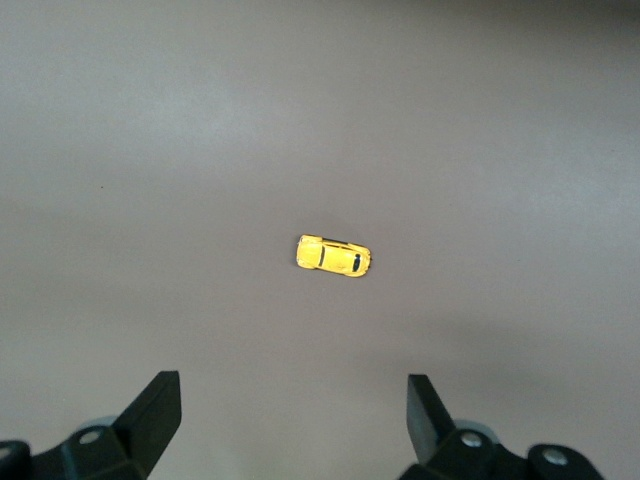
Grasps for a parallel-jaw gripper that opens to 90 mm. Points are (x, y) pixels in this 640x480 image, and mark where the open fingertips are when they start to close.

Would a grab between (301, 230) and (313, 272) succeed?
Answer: Yes

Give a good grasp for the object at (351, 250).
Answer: [[329, 275], [337, 234]]

